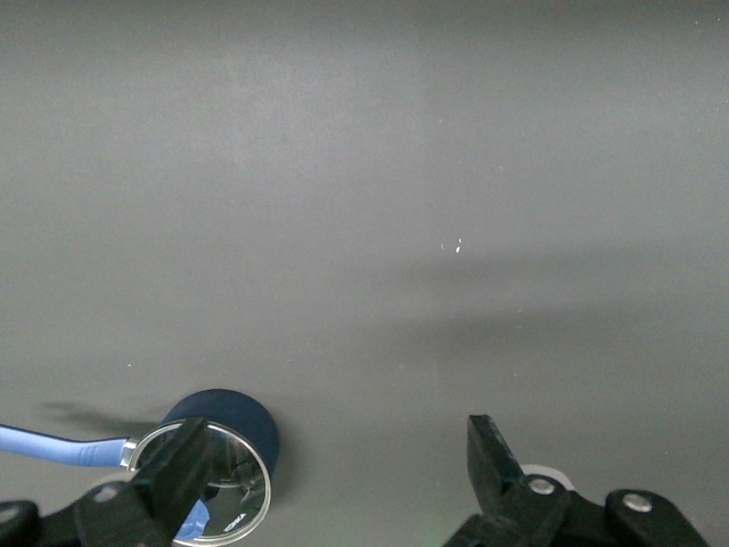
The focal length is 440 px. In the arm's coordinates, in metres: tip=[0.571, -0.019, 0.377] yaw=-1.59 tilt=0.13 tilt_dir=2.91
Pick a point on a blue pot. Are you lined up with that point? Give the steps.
Blue pot: at (228, 439)
Spot straight below the gripper: (367, 264)
Offset right in the picture ≈ -0.169 m
Offset up in the picture ≈ -0.200 m
Picture right, in the arm's axes = (cos(yaw), sin(yaw)) = (cos(-1.59), sin(-1.59)) = (-0.019, -1.000)
Picture up, in the arm's axes = (-sin(yaw), cos(yaw)) = (1.000, -0.019)
Move = offset right × picture right + offset up × picture up = -0.169 × (-0.019, -1.000) + (-0.200) × (1.000, -0.019) = (-0.197, 0.173) m
Goal = tip + move = (0.571, -0.019) + (-0.197, 0.173) = (0.374, 0.154) m
Distance to move = √((-0.197)² + 0.173²) = 0.262 m
Lined up (within 0.02 m)? 0.262 ≥ 0.02, so no
